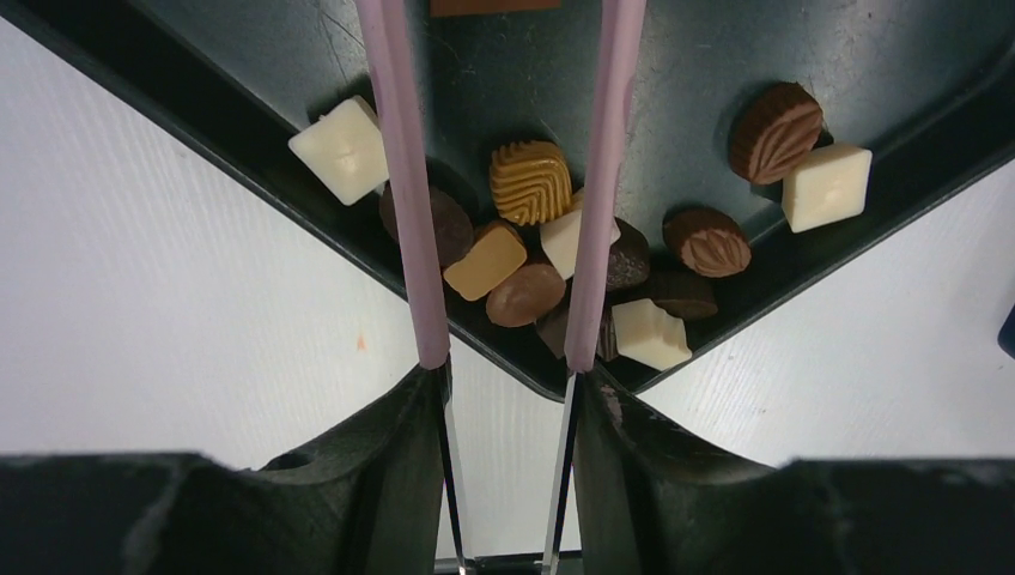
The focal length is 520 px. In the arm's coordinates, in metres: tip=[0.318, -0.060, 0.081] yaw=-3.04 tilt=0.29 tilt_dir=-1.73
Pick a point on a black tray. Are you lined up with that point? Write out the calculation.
Black tray: at (287, 54)
Going straight down, the gripper lands at: (498, 258)
Offset right in the image ≈ -0.064 m
Offset up in the image ≈ 0.069 m
Image right, in the arm's axes = (cos(yaw), sin(yaw)) = (cos(-3.04), sin(-3.04)) = (-0.995, -0.101)
Image up, in the arm's axes = (-sin(yaw), cos(yaw)) = (0.101, -0.995)
Move = offset right × image right + offset up × image up = -0.064 × (-0.995, -0.101) + 0.069 × (0.101, -0.995) = (0.071, -0.062) m
Goal = tip + move = (0.318, -0.060) + (0.071, -0.062) = (0.389, -0.122) m
Distance to move = √(0.071² + (-0.062)²) = 0.094 m
Lined up (within 0.02 m)? 0.094 ≥ 0.02, so no
